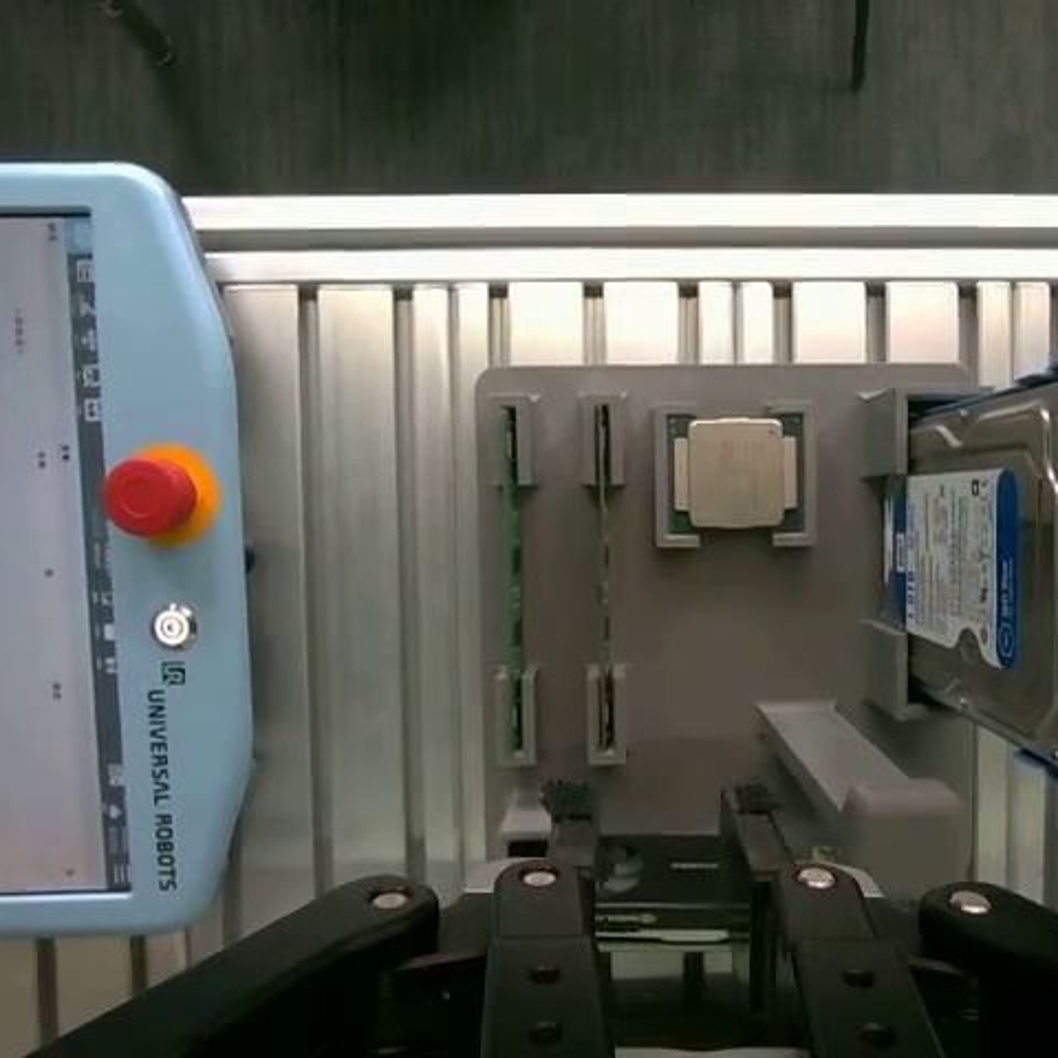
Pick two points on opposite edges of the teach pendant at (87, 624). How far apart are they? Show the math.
Actual size ≈ 29.4 cm
Edge pixels: (87, 164), (87, 933)
Size in the image = 933 − 164 = 769 px
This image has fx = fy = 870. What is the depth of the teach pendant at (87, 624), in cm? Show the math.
Depth = focal length × actual size ÷ size in the image = 870 × 29.4 ÷ 769 = 33.3 cm
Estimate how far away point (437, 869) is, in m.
0.37
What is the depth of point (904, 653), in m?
0.33
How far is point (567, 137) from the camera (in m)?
1.19
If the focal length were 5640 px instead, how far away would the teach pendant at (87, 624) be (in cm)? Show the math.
Depth = focal length × actual size ÷ size in the image = 5640 × 29.4 ÷ 769 = 215.6 cm
